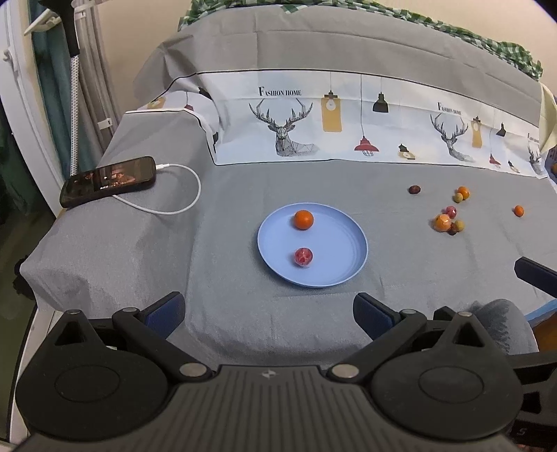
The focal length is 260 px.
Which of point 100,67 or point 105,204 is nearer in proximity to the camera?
point 105,204

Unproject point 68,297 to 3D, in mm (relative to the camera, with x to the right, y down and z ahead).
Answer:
(-253, 82, 241)

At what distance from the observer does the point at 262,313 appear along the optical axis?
0.386 m

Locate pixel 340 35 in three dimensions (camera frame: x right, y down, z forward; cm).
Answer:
(20.8, -59.2, 59.3)

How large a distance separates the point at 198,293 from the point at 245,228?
16.6cm

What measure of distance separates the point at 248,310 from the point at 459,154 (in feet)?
2.937

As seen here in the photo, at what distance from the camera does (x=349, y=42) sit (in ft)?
1.981

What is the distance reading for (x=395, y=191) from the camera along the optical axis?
598 millimetres

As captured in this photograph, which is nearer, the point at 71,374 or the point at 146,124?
the point at 71,374

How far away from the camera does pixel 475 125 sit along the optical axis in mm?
706

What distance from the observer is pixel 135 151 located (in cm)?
40.3

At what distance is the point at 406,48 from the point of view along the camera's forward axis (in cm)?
59.3

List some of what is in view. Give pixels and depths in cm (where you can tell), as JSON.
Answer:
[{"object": "red fruit", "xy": [303, 257], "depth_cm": 43.0}, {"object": "blue plate", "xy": [343, 239], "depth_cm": 48.0}, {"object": "phone", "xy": [108, 180], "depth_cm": 33.5}, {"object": "orange tangerine", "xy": [304, 219], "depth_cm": 49.3}, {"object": "white cable", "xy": [198, 182]}]

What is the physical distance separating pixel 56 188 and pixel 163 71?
64.5 centimetres

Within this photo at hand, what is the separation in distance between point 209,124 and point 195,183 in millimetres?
250

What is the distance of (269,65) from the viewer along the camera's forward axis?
0.649 meters

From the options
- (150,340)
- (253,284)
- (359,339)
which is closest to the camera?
(150,340)

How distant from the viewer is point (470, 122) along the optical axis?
70.4 cm
